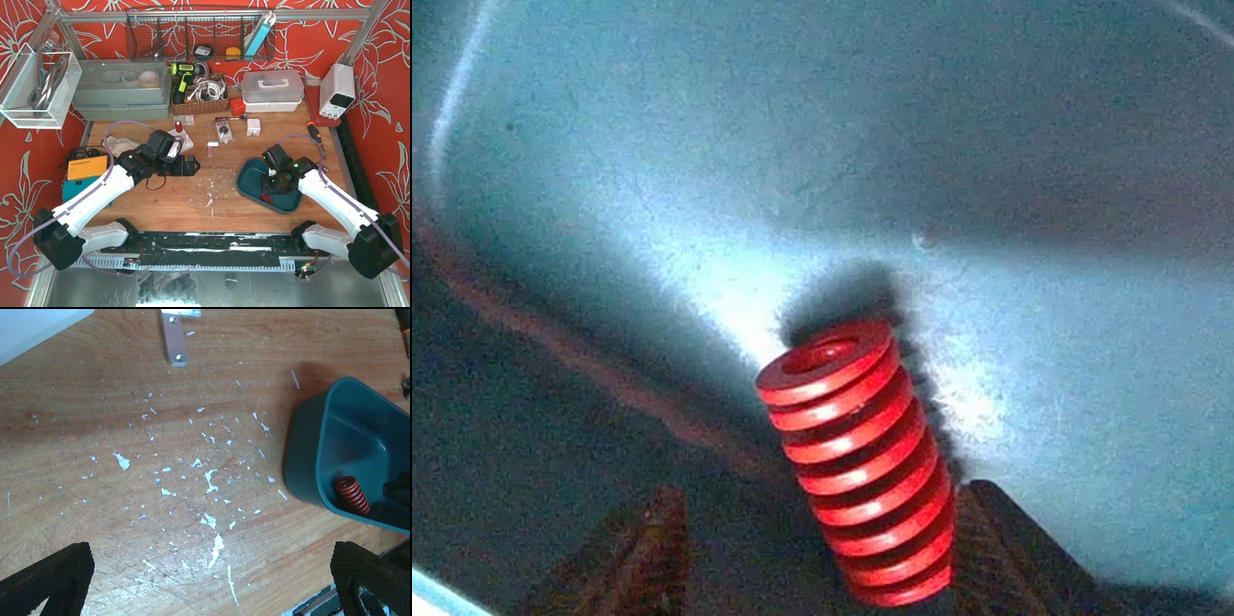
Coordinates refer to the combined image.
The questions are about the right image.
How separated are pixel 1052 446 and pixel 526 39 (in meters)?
0.147

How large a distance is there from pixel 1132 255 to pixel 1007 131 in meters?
0.037

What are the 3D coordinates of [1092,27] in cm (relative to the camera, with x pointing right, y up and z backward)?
(5.4, 5.6, -14.3)

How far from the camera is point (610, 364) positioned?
0.564 ft

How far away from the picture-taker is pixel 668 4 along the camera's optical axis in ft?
0.489

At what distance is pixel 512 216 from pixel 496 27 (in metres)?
0.041

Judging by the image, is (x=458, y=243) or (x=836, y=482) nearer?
(x=836, y=482)

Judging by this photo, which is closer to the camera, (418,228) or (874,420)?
(874,420)

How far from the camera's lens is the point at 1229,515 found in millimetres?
170

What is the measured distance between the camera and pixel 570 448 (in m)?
0.156

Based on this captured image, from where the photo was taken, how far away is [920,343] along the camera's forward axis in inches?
6.52

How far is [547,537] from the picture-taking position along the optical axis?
0.442 feet

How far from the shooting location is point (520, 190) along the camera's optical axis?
163mm

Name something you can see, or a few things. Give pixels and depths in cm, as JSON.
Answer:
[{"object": "teal tray", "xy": [689, 97], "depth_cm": 15.4}, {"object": "large spring", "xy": [859, 467], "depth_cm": 14.4}]

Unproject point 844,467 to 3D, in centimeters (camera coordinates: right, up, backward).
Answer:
(0.4, -3.1, -14.5)

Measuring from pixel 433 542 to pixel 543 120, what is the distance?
88mm

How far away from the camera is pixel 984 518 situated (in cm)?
8.1
